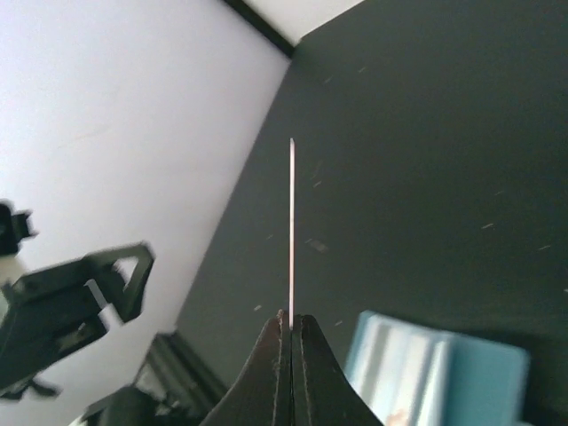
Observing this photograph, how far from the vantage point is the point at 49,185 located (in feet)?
2.010

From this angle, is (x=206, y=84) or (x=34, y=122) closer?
(x=34, y=122)

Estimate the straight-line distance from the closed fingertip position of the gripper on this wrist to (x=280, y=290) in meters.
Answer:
0.392

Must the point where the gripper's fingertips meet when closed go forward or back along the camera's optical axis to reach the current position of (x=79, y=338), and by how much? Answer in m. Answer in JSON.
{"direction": "forward", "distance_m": 0.167}

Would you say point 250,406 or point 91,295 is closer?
point 250,406

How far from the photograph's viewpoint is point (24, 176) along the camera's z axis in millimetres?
592

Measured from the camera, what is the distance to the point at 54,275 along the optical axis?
0.262m

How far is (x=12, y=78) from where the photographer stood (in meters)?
0.575

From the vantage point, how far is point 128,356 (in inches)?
27.94

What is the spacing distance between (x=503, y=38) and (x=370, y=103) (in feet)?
0.570

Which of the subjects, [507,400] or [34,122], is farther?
[34,122]

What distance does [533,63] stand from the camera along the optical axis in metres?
0.329

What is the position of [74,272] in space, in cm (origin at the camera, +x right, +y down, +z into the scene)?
(-16.3, 4.6, 27.2)

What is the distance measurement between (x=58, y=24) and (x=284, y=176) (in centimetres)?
47.9

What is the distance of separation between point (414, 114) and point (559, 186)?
19.3 cm

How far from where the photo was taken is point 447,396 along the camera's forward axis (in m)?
0.246

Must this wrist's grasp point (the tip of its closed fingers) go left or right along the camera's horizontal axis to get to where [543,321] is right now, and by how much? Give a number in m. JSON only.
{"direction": "right", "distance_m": 0.183}

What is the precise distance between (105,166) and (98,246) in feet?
0.505

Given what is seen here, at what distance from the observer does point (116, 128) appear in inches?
26.24

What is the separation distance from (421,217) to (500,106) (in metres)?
0.133

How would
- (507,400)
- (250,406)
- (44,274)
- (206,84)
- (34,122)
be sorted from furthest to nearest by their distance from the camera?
(206,84), (34,122), (44,274), (507,400), (250,406)

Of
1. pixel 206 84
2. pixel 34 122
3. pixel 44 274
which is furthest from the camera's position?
pixel 206 84

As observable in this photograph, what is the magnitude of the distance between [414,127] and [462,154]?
0.275 ft

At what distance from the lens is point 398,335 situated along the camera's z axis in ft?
0.993

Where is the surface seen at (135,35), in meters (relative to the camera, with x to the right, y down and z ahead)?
(-0.283, -0.348, 0.672)

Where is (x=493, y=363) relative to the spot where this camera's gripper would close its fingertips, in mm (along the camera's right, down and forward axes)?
(139, 66, 133)

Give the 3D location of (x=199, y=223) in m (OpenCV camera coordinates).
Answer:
(-0.179, 0.020, 0.769)
